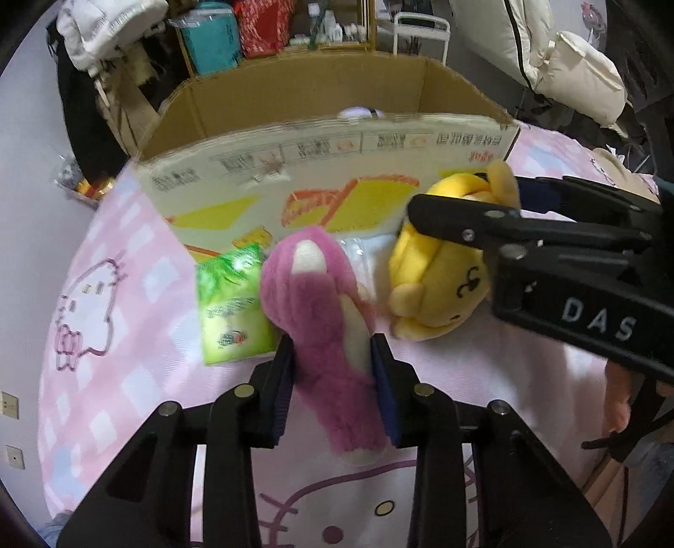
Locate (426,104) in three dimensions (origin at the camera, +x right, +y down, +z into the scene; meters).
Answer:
(0.100, -0.182, 0.223)

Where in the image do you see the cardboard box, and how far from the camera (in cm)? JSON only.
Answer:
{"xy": [329, 168], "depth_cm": 13.3}

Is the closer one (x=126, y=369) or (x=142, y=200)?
(x=126, y=369)

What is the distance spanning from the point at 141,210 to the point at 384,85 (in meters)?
0.313

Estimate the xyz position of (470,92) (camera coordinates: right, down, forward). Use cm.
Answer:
(11.6, -15.4, 15.7)

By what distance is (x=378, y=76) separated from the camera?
202mm

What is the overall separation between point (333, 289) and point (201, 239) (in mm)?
106

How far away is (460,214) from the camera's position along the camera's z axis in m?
0.087

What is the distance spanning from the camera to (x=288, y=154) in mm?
118

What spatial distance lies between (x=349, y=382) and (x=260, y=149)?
10.9 centimetres

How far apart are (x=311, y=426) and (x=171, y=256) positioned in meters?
0.185

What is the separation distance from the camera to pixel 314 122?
10.4cm

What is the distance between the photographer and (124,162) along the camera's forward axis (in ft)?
2.258

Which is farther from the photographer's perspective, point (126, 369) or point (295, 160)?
point (126, 369)

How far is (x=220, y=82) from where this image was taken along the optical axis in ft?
0.561

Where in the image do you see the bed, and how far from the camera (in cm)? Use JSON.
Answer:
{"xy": [126, 304], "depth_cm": 18.4}

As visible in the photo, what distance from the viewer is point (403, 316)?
0.136 meters

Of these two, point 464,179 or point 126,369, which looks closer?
point 464,179

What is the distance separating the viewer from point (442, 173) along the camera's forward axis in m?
0.154
